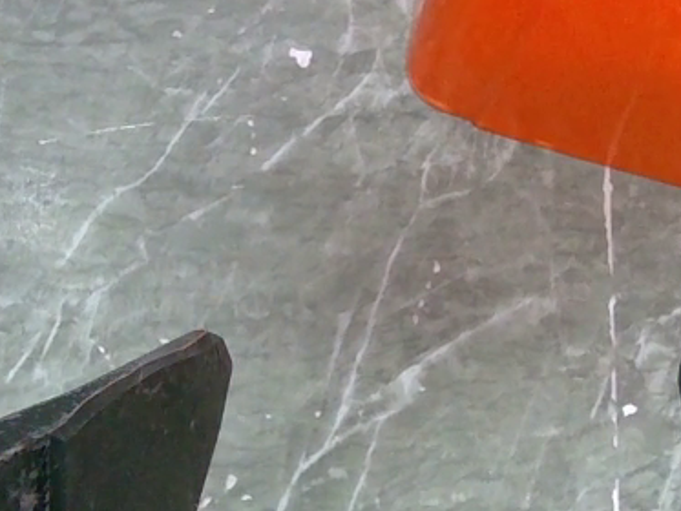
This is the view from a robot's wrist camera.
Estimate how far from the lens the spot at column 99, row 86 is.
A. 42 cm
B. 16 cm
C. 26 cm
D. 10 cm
A
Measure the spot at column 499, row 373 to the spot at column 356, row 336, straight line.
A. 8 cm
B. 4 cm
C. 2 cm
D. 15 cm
A
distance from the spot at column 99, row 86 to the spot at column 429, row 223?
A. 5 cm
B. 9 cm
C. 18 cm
C
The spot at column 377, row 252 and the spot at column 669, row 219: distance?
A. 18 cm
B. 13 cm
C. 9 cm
A
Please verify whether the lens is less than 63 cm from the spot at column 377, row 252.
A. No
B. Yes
B
